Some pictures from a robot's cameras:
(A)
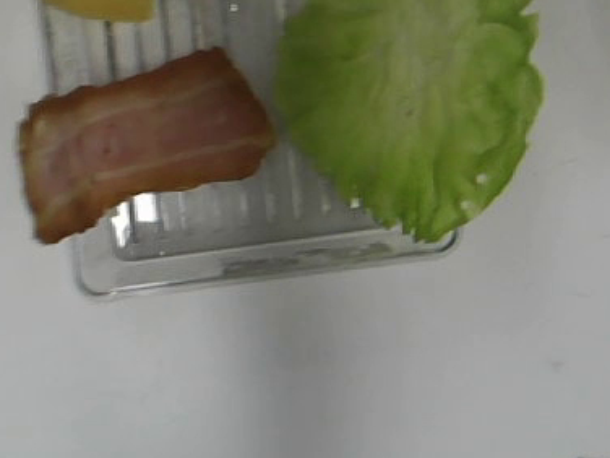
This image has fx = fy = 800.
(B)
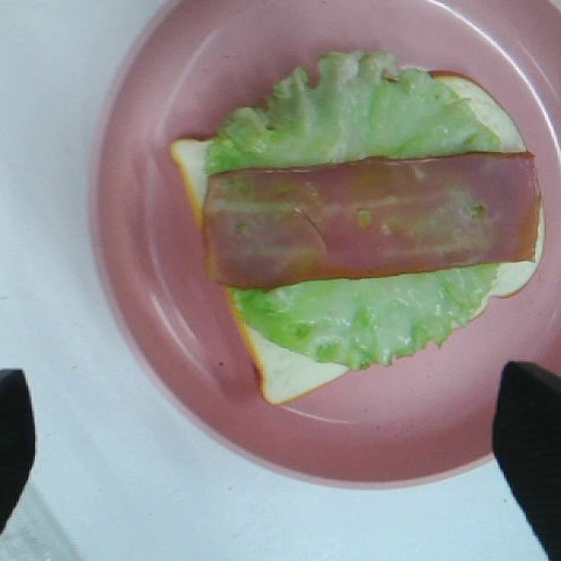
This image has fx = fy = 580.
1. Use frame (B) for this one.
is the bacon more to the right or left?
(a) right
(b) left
a
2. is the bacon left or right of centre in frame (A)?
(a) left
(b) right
a
